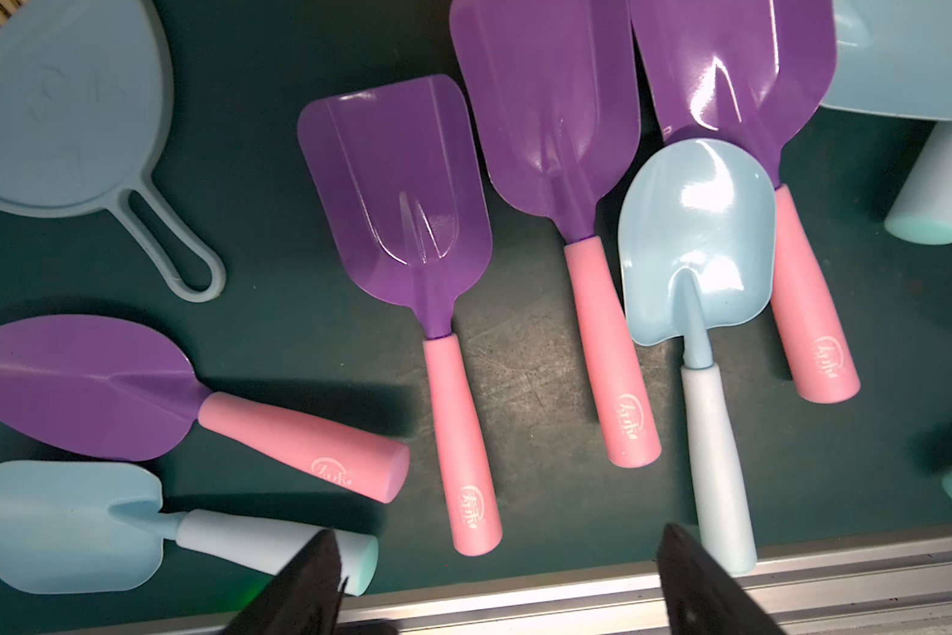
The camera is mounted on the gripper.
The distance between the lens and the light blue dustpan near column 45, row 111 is 168 mm.
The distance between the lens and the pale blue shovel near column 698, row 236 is 185 mm.
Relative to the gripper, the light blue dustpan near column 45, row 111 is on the left.
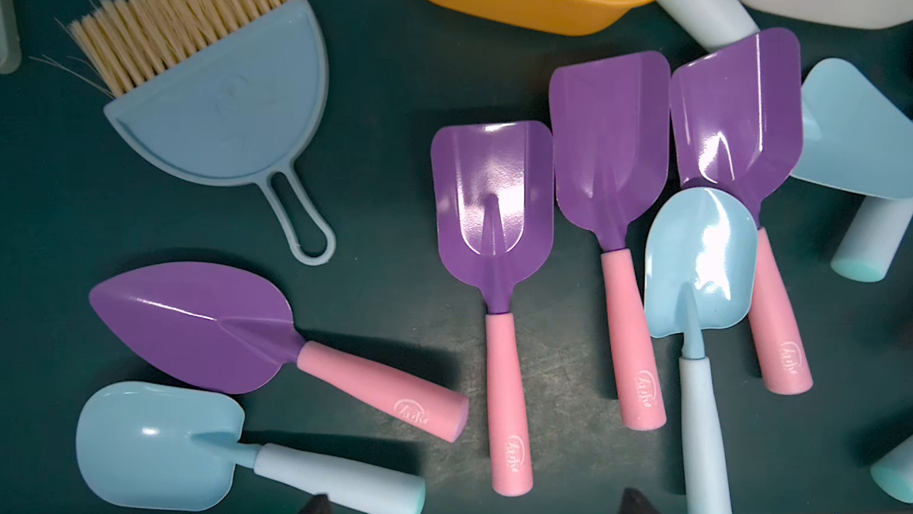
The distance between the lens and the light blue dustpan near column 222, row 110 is 215 mm.
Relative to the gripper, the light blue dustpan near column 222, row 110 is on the left.
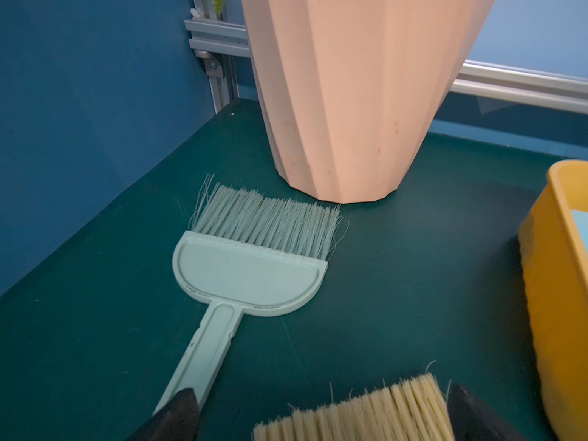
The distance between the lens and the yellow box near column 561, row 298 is 147 mm.
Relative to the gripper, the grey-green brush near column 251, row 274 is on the left.
